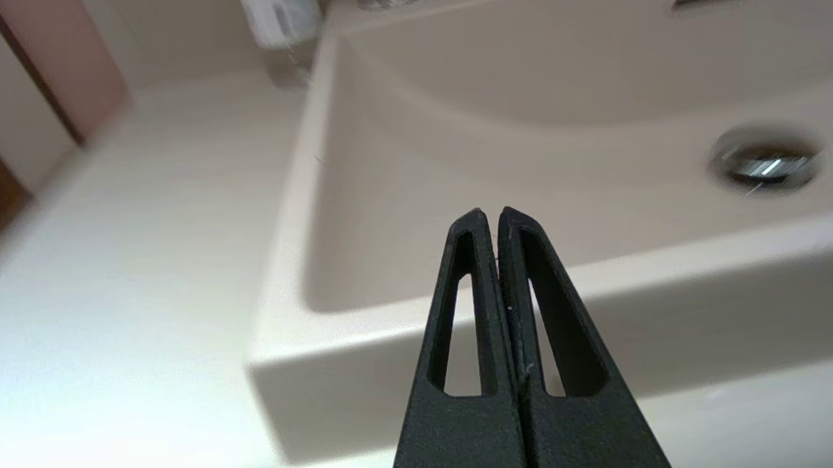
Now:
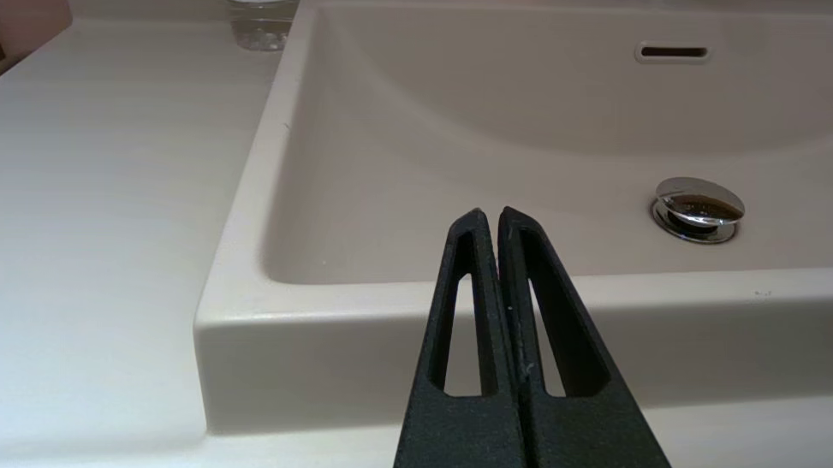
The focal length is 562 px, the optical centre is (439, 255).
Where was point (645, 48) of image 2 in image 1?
[676, 0]
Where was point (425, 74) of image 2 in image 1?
[454, 77]
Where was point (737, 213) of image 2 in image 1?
[811, 152]
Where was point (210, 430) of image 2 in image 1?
[281, 462]
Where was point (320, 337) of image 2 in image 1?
[361, 360]
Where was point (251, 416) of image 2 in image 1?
[316, 442]
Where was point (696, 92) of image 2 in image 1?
[742, 35]
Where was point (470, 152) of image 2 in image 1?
[511, 145]
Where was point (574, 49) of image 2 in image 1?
[600, 18]
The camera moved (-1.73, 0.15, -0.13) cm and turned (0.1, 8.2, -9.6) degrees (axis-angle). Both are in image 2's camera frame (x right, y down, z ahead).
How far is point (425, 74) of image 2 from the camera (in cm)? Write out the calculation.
Same point in image 1: (454, 77)
Lens distortion: small
With the camera's turn undone = (454, 77) rotated by (-0.1, -8.2, 9.6) degrees = (403, 76)
Shift in x = 403 - 425 = -22 px
Pixels from centre = 403 - 439 = -36 px
Depth = (focal length × move right - pixels from centre × move ahead) / shift = (562 × (-1.73) - (-36) × (-0.13)) / (-22) = (-972.26 - 4.68) / (-22) = -976.94 / (-22) = 44.4 cm
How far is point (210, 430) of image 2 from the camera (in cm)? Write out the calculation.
Same point in image 1: (281, 462)
Lens distortion: small
With the camera's turn undone = (281, 462) rotated by (-0.1, -8.2, 9.6) degrees = (155, 437)
Shift in x = 155 - 210 = -55 px
Pixels from centre = 155 - 439 = -284 px
Depth = (focal length × move right - pixels from centre × move ahead) / shift = (562 × (-1.73) - (-284) × (-0.13)) / (-55) = (-972.26 - 36.92) / (-55) = -1009.18 / (-55) = 18.3 cm
